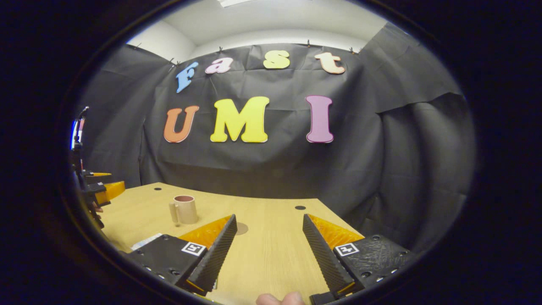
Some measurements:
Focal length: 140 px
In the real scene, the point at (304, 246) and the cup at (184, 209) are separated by 16 inches, point to point.
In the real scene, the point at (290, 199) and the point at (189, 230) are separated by 22 inches, point to point.
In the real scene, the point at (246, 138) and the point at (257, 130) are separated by 3 inches, point to point.
